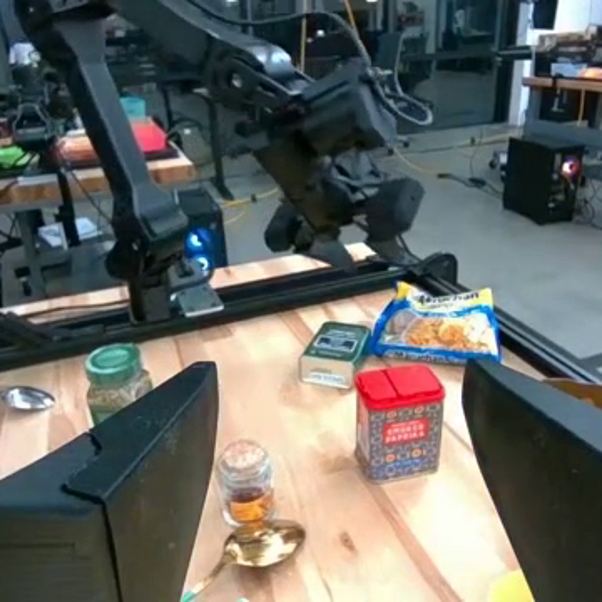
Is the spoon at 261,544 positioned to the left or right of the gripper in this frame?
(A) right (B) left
(B)
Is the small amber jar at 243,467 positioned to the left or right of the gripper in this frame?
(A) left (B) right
(A)
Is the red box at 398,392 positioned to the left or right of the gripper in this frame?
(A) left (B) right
(B)
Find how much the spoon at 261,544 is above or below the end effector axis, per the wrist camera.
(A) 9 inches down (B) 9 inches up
(A)
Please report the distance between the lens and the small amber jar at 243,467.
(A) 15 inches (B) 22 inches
(A)
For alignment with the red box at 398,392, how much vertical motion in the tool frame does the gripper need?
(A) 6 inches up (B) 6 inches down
(B)
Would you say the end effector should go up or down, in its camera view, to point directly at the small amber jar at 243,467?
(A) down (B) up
(A)
